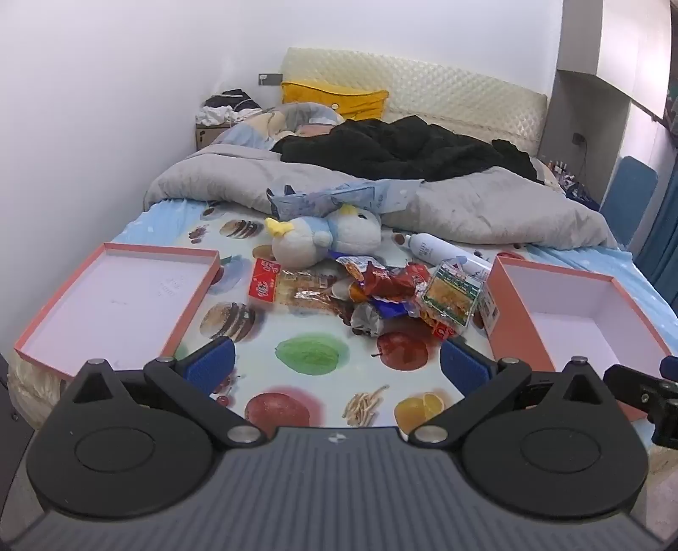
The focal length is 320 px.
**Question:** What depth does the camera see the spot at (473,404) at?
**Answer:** Depth: 7.0 cm.

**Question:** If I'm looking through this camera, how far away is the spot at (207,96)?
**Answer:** 172.3 cm from the camera.

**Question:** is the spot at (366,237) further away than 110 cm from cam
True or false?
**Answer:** false

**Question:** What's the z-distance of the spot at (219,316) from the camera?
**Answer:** It's roughly 49.2 cm from the lens.

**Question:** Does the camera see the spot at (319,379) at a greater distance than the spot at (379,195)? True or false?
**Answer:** false

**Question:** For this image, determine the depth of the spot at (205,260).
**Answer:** I'd estimate 59.3 cm.

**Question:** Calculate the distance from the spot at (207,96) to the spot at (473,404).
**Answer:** Roughly 219.6 cm.

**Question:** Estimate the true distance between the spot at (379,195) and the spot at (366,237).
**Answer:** Around 9.4 cm.

